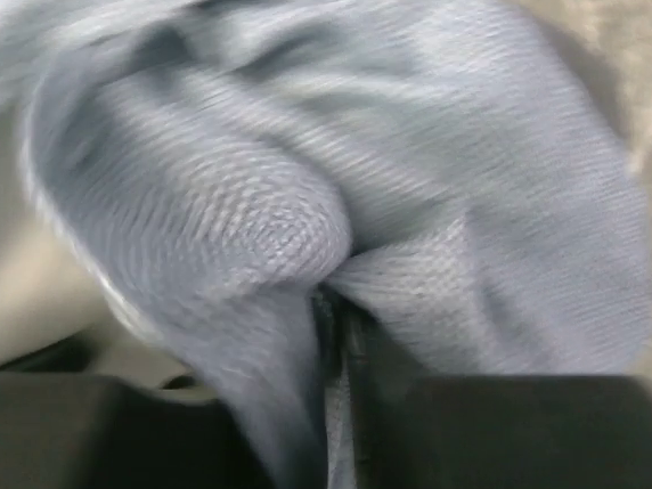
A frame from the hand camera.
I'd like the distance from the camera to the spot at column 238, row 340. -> About 0.096 m.
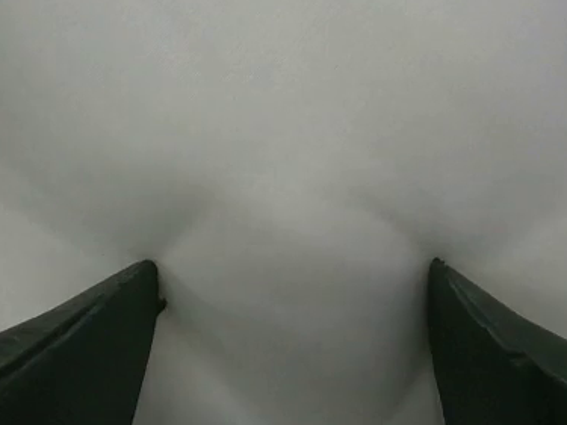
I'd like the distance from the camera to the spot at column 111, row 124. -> About 0.150 m.
